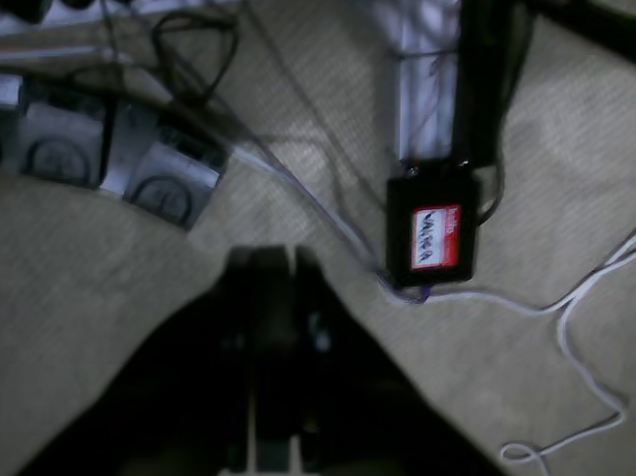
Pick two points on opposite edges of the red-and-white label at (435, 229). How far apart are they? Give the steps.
Physical span ≈ 7.5 cm
Edges: (434, 269), (437, 207)
Span in pixels = √((437 - 434)² + (269 - 207)²) = 62 px
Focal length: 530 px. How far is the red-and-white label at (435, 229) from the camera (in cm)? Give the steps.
Depth = focal length × physical span / span in pixels = 530 × 7.5 / 62 = 64.1 cm
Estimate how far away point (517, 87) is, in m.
0.638
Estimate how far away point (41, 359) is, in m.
0.824
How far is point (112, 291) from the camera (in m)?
0.758
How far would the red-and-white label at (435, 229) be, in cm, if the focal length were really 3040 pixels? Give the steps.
Depth = focal length × physical span / span in pixels = 3040 × 7.5 / 62 = 367.7 cm
